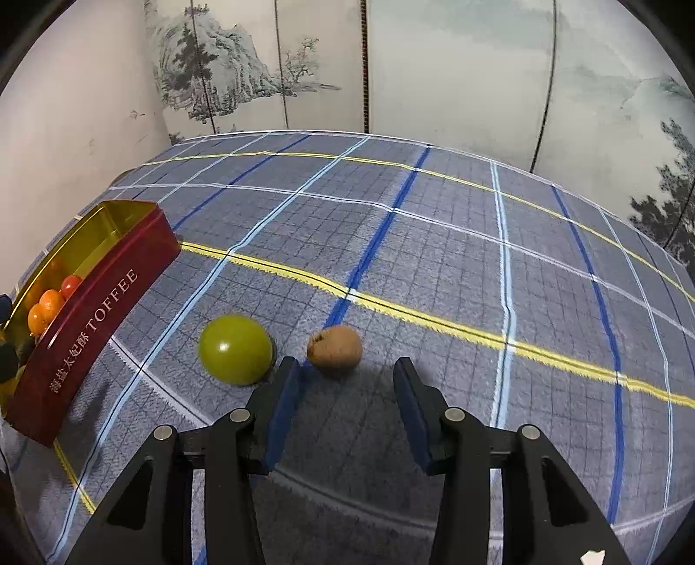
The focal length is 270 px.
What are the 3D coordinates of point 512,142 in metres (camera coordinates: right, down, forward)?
(0.449, -0.408, 0.524)

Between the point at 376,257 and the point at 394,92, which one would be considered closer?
the point at 376,257

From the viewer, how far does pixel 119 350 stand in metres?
0.142

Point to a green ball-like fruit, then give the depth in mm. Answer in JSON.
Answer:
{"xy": [236, 349], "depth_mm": 113}

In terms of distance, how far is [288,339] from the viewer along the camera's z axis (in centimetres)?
14.8

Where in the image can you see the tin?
(94,312)

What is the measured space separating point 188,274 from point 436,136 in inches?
28.42

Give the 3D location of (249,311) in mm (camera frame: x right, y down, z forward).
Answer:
(-61, 11, 164)

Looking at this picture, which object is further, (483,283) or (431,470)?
(483,283)

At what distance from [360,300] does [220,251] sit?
12.6 centimetres

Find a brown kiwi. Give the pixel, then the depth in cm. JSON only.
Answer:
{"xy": [335, 349], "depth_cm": 12.1}

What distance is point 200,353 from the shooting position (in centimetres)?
11.4

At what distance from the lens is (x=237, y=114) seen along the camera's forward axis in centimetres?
101.5

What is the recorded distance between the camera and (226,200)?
0.871 ft

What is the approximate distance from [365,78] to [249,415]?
81.7 cm

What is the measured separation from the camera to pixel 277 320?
0.514 ft

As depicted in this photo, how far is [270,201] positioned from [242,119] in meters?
1.163

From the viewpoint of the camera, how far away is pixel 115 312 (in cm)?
15.2

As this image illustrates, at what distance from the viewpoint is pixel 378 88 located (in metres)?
0.581

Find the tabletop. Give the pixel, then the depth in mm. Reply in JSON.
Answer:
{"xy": [434, 242], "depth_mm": 201}

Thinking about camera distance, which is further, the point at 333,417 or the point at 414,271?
the point at 414,271
